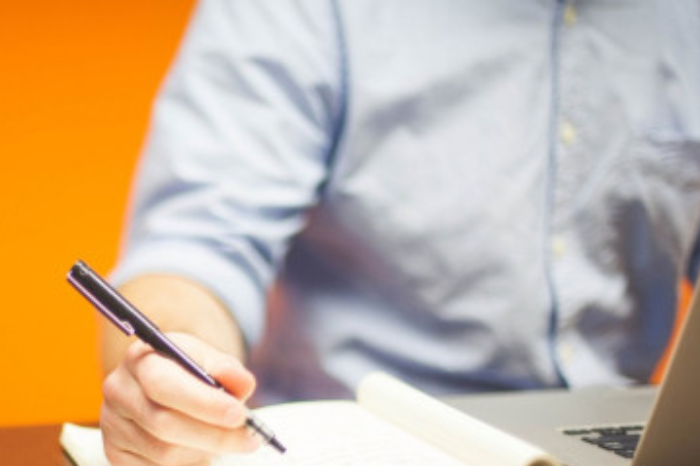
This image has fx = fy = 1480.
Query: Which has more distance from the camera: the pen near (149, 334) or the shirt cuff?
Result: The shirt cuff.
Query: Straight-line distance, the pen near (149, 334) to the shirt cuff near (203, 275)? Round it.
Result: About 26cm.
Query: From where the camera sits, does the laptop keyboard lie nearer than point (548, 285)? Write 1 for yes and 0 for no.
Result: 1
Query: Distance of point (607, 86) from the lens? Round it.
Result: About 108cm.
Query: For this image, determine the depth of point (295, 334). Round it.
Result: About 109cm.
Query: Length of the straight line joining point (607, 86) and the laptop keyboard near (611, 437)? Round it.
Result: About 42cm.
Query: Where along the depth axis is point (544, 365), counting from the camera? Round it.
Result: About 106cm.
